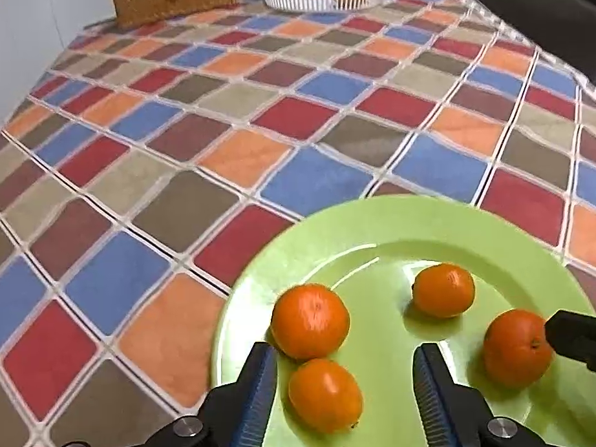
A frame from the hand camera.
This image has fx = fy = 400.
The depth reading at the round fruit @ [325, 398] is 168 millimetres.
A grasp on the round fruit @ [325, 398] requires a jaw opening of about 31 millimetres.
